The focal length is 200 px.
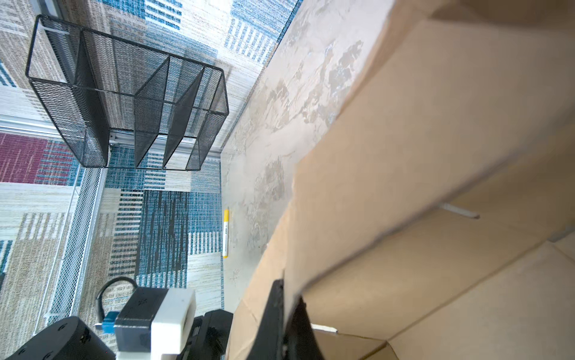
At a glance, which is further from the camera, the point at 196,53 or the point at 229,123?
the point at 229,123

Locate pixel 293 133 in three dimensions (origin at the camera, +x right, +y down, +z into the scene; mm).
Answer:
(17, -77, 373)

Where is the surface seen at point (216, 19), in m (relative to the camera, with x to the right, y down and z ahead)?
(-0.141, -0.308, 0.421)

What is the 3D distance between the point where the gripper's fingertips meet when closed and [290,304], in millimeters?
19

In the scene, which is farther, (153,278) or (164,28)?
(153,278)

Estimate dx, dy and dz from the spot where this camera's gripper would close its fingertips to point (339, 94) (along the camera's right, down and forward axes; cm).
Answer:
(7.7, -15.8, 18.5)

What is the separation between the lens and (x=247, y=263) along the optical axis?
1.658 ft

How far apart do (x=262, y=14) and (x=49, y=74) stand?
1.676 feet

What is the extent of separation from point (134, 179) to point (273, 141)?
56.5cm

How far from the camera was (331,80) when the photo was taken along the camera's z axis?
0.296 m

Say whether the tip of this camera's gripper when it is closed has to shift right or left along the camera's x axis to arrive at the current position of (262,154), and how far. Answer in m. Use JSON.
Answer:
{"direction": "left", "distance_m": 0.052}

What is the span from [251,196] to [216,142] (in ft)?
1.153

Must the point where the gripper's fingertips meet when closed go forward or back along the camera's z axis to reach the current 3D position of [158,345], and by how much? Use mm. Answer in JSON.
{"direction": "forward", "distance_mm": 50}

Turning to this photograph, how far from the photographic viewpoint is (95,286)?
22.16 inches

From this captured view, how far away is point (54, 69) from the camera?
457 millimetres

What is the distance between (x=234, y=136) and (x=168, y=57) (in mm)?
276

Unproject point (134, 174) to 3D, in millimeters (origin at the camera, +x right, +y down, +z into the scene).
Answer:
(-522, -11, 702)

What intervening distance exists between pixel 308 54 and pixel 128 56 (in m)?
0.401

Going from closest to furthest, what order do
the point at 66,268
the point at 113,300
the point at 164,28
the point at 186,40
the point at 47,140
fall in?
the point at 164,28
the point at 186,40
the point at 66,268
the point at 113,300
the point at 47,140

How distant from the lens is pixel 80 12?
1.232ft

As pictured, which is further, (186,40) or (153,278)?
(153,278)

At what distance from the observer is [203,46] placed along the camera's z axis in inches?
18.45

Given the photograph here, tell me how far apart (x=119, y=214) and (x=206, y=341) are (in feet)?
2.078

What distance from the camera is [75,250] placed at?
21.42 inches

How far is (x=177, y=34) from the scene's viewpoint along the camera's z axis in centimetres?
43.9

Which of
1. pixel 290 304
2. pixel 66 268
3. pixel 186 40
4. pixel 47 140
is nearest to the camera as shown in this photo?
pixel 290 304

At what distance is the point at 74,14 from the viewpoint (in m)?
0.376
